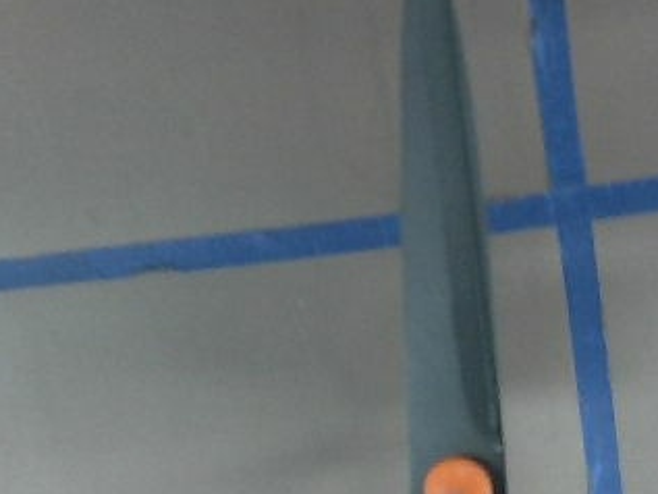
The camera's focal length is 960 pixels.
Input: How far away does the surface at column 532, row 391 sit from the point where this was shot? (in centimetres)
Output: 28.4
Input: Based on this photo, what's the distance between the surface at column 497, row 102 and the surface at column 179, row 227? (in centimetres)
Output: 10.3
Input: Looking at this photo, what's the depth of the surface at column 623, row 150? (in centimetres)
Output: 27.4
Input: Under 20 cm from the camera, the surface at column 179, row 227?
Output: No
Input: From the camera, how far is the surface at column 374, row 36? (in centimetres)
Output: 28.4
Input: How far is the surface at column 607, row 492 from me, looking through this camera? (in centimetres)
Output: 28.3
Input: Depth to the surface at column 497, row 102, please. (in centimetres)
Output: 28.0
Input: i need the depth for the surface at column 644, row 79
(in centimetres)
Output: 27.1
